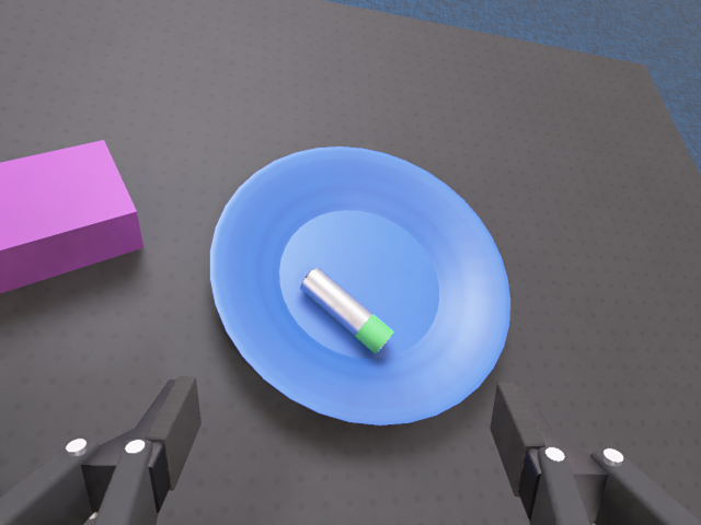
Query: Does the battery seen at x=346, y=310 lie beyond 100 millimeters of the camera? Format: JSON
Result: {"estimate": true}
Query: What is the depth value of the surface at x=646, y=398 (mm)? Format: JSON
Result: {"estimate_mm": 281}
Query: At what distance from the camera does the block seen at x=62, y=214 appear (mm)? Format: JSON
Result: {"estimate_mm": 212}
